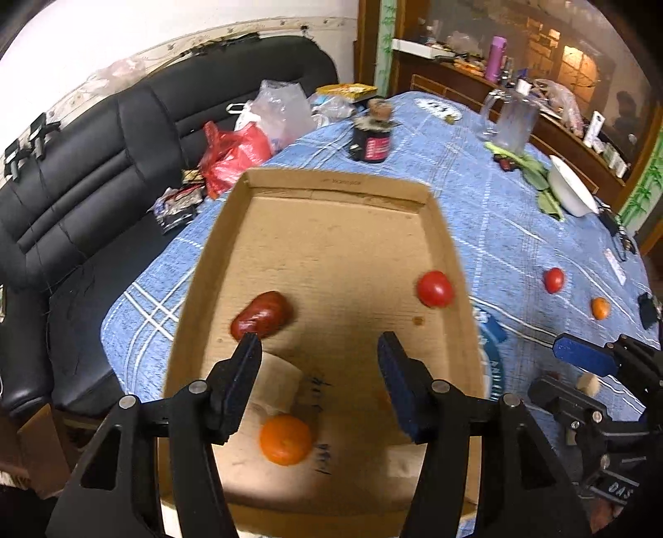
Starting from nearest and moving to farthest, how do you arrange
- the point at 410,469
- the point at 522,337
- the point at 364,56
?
the point at 410,469 < the point at 522,337 < the point at 364,56

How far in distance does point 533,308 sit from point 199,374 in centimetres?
33.0

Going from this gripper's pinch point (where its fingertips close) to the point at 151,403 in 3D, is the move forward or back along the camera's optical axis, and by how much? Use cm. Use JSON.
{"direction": "back", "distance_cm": 6.5}

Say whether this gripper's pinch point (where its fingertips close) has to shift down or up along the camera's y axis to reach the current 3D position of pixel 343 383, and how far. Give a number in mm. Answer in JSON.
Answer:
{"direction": "down", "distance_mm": 44}

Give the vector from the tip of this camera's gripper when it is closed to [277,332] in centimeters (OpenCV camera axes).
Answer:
(-3.1, 1.1, 5.6)

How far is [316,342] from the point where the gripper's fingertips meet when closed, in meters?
0.056

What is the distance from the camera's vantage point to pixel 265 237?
240mm

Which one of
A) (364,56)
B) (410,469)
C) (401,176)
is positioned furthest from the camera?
(364,56)

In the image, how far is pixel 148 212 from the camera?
77.6cm

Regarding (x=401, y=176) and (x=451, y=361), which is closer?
(x=451, y=361)

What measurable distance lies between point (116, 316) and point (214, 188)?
568 millimetres

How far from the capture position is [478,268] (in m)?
0.236

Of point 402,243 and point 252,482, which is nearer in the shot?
point 252,482

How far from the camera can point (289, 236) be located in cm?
24.2

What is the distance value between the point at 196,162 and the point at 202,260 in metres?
0.826

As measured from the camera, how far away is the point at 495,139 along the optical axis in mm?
384

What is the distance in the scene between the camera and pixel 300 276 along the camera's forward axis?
0.217 metres

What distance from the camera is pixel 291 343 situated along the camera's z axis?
0.599ft

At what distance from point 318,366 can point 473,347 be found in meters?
0.115

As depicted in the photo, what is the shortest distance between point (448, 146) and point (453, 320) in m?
0.346

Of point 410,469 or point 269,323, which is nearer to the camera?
point 410,469

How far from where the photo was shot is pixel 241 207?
247mm

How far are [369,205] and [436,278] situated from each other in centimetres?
11.9

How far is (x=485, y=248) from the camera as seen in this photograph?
251 mm

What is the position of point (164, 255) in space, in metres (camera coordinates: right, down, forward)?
(-0.161, -0.017, 0.231)

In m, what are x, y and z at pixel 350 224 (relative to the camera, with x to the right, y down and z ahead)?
(0.032, -0.048, 0.255)

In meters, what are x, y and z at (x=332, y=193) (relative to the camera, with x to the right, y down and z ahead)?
(0.015, -0.084, 0.266)
